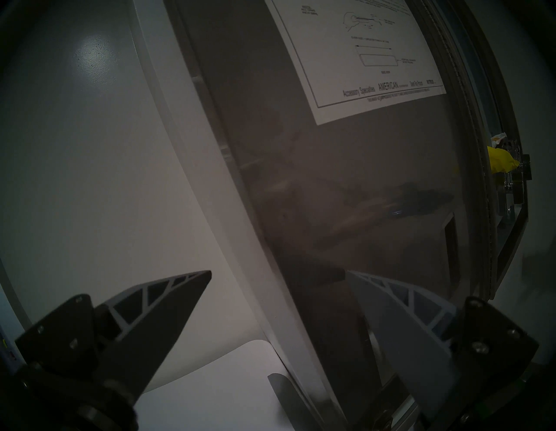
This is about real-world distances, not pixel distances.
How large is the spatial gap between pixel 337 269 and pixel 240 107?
9.4cm

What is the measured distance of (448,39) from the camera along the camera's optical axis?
0.602 ft

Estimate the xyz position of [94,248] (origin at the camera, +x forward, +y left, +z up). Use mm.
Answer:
(335, 331, -57)

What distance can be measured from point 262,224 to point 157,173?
14.69 inches

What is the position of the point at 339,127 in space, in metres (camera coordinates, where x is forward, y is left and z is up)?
(0.114, -0.035, 0.049)

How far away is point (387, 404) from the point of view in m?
0.146

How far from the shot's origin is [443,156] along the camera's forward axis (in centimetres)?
18.1

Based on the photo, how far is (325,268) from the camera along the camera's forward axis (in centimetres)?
10.9

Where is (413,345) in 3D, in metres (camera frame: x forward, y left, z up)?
(0.063, -0.046, -0.043)

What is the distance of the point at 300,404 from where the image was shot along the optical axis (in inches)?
10.42

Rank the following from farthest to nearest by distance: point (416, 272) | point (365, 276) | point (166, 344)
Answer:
point (416, 272), point (365, 276), point (166, 344)

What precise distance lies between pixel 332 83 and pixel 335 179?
0.055 metres

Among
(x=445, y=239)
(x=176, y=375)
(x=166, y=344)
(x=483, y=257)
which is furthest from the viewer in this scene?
(x=176, y=375)

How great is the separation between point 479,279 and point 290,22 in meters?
0.381

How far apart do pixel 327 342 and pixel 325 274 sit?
0.040 meters

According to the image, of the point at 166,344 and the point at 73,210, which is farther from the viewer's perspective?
the point at 73,210

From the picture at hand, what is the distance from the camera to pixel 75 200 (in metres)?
0.322

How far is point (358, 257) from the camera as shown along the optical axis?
0.397ft

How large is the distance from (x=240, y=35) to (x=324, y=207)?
9.2 cm

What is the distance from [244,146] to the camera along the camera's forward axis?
0.087 m

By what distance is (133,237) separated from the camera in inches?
14.30

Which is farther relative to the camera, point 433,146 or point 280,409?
point 280,409

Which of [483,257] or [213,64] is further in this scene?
[483,257]
